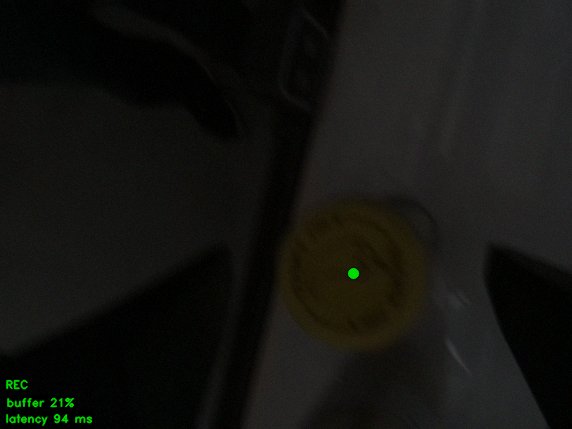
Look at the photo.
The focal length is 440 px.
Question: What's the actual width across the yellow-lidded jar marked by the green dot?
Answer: It measures about 4.8 cm.

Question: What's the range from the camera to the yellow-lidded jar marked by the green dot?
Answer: Roughly 13.4 cm from the viewpoint.

